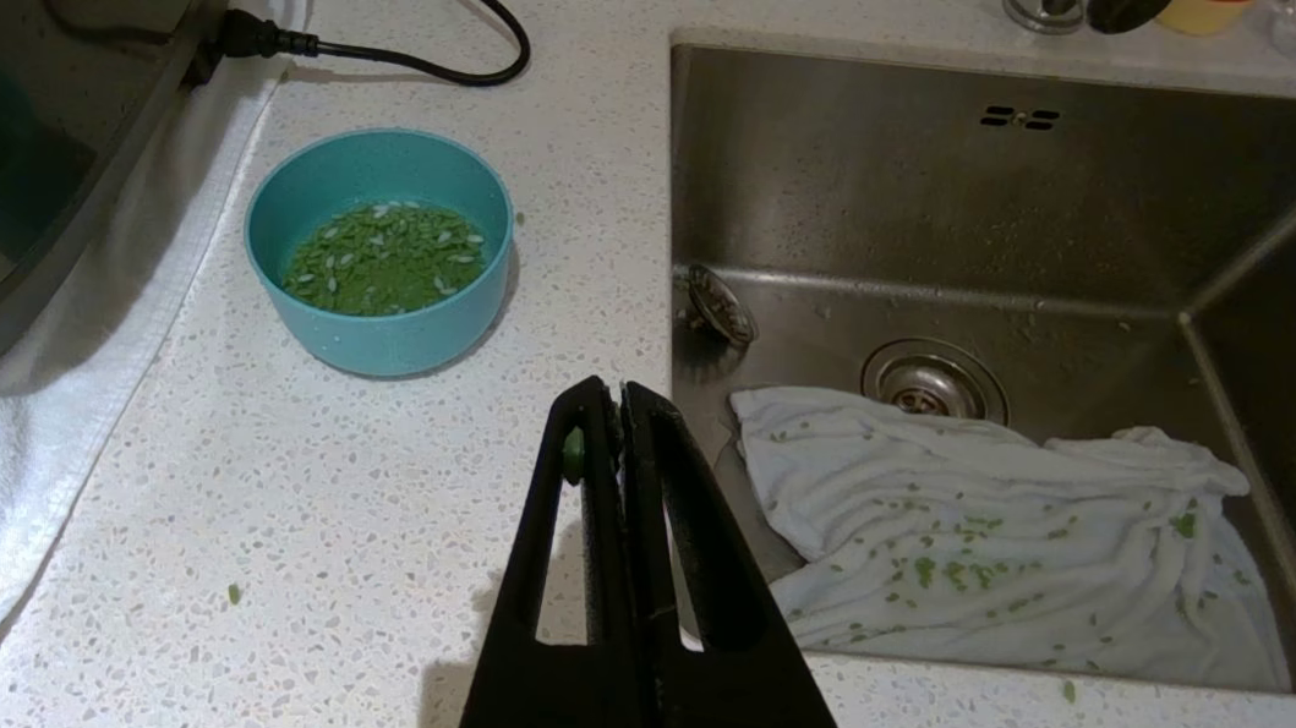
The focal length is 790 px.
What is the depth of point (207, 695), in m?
0.26
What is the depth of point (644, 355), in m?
0.34
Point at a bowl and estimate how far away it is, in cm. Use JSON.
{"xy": [371, 167], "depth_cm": 34.5}
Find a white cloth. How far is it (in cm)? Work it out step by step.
Position in the image: (1007, 552)
Endpoints: (765, 513), (1252, 561)
Apparent span = √((1252 − 765)² + (561 − 513)²) = 489 px
Physical span ≈ 31.5 cm
Distance from the camera = focal length × physical span / apparent span = 790 × 31.5 / 489 = 50.9 cm
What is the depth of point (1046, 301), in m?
0.59
